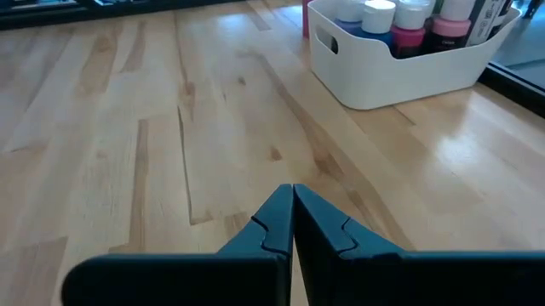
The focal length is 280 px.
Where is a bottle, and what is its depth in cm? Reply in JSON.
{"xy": [410, 45], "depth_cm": 26.3}
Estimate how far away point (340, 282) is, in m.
0.060
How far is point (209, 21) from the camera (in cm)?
54.1
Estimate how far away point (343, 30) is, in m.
0.261
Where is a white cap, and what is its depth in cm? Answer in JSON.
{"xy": [383, 18], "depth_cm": 24.2}
